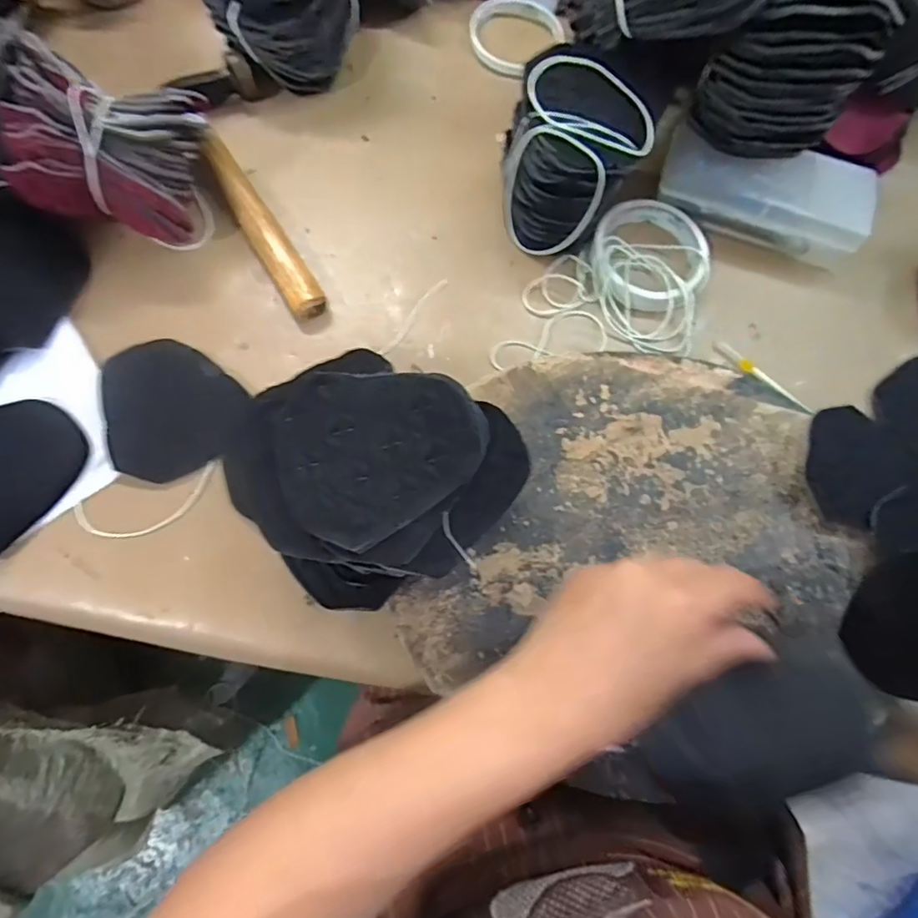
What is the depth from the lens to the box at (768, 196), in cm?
42.9
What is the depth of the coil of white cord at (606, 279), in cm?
41.5
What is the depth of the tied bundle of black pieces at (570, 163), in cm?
39.6
